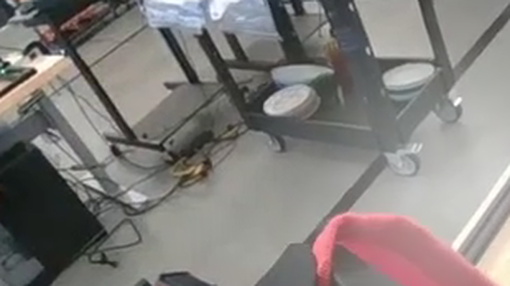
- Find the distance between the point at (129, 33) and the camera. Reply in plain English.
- 4.93 m, roughly.
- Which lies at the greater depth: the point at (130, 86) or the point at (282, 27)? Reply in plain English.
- Farther: the point at (130, 86)
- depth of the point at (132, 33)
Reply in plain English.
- About 4.91 m from the camera.
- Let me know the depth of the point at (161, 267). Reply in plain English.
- Around 2.32 m.
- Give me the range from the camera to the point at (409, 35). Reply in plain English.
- Approximately 3.15 m.
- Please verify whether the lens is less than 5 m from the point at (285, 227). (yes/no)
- yes
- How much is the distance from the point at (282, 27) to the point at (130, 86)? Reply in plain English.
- 2.24 m
